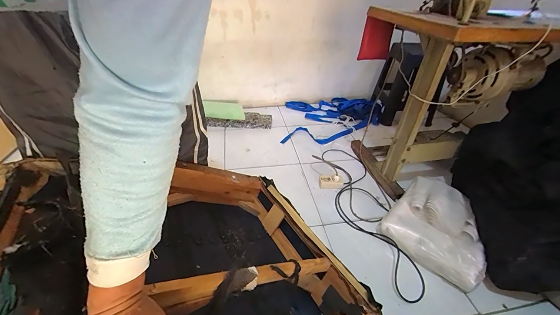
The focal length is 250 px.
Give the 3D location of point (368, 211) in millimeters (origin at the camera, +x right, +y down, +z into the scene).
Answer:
(381, 232, 1067)

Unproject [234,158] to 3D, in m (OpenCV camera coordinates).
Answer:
(-0.248, 0.004, 1.336)

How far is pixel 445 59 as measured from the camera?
75.3 cm

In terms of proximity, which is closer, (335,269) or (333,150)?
(335,269)

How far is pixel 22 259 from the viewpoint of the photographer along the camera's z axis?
1.206 ft

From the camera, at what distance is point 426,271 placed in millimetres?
874

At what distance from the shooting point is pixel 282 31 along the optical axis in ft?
5.002

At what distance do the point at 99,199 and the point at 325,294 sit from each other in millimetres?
627

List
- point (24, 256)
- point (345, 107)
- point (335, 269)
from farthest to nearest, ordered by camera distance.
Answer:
point (345, 107) > point (335, 269) > point (24, 256)

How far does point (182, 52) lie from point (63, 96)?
41.3cm

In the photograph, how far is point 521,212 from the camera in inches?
32.32

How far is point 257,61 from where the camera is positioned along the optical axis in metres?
1.592

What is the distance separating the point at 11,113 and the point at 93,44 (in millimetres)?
483

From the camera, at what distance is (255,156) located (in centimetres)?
134.8

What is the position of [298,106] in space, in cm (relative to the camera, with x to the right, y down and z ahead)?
(13.0, -36.5, 177.7)

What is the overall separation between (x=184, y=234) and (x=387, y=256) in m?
0.718

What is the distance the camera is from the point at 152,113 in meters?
0.238

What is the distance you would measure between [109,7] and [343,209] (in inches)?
41.47

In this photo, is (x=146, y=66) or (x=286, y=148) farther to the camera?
(x=286, y=148)

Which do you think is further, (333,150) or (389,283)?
(333,150)

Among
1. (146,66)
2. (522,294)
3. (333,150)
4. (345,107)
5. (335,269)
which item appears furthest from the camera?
(345,107)

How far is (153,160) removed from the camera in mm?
253

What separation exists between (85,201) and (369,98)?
180.1 centimetres
